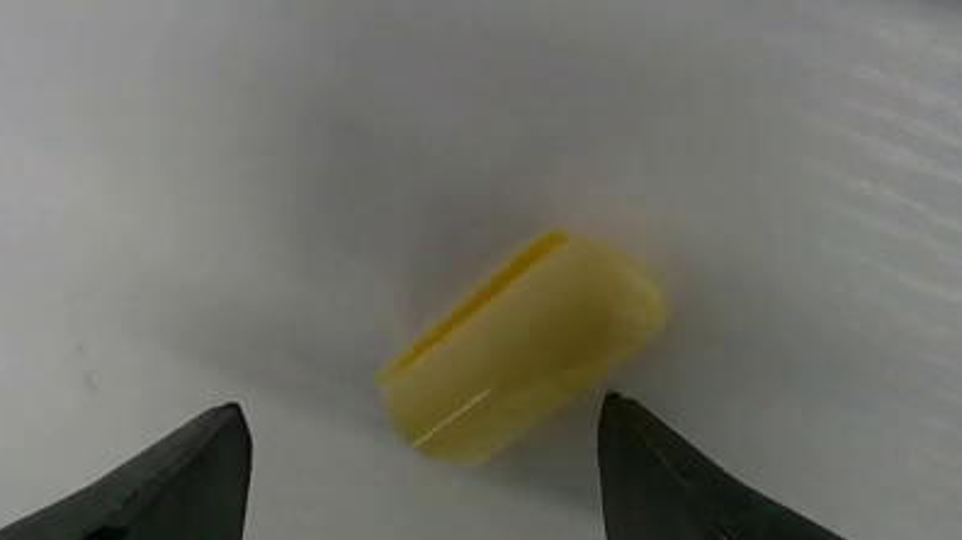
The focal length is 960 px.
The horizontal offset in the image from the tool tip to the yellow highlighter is 2.2 cm right.
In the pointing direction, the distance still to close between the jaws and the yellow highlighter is 1.1 cm.
